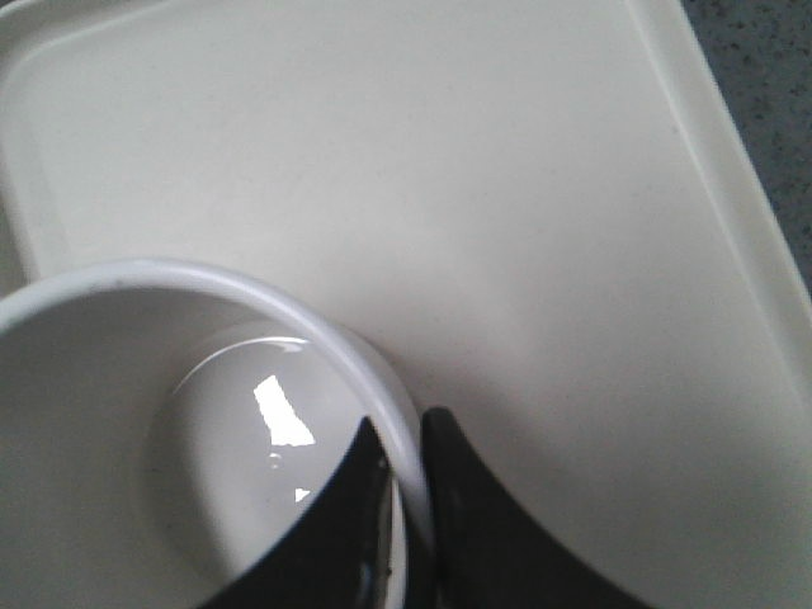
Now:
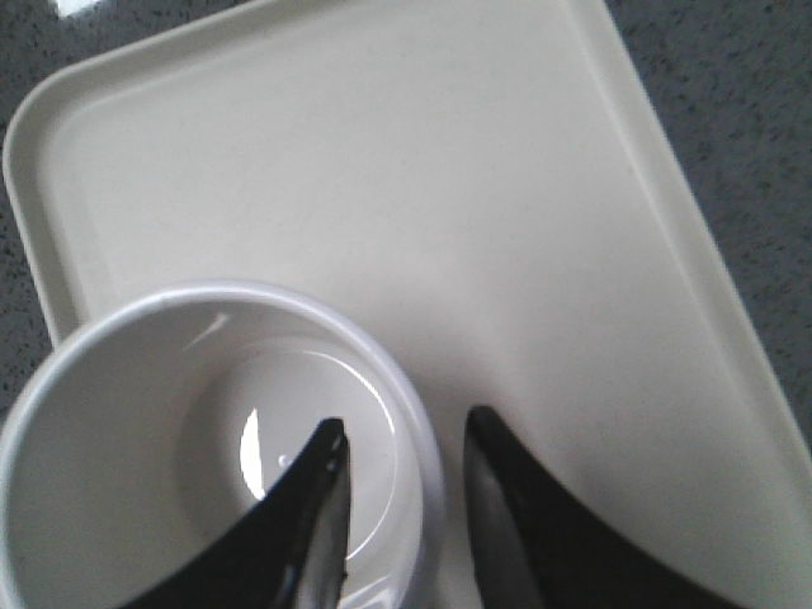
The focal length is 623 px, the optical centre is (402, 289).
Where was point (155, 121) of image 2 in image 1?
[122, 63]
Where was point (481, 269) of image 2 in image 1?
[497, 242]
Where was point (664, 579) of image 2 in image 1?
on the gripper
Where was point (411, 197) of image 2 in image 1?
[417, 156]
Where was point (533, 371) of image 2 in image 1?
[555, 361]
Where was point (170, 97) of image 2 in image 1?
[140, 35]
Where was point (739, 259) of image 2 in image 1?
[797, 235]
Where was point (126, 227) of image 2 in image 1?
[86, 186]
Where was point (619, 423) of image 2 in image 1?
[654, 423]
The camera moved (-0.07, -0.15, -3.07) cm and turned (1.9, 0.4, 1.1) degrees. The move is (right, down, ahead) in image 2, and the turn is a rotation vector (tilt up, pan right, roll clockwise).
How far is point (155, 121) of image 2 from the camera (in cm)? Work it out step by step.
In image 1: (122, 63)
Lens distortion: small
With the camera's turn undone = (122, 63) rotated by (-1.9, -0.4, -1.1) degrees = (116, 91)
Parallax in x = 116 - 155 = -39 px
Pixels from centre = 116 - 402 = -286 px
Depth = (focal length × move right - pixels from centre × move ahead) / parallax = (623 × (-0.07) - (-286) × (-3.07)) / (-39) = (-43.61 - 878.02) / (-39) = -921.63 / (-39) = 23.6 cm
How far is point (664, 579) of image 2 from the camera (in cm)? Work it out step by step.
In image 1: it moves with the camera, so can't triangulate
Depth by eye ≈ 6.4 cm
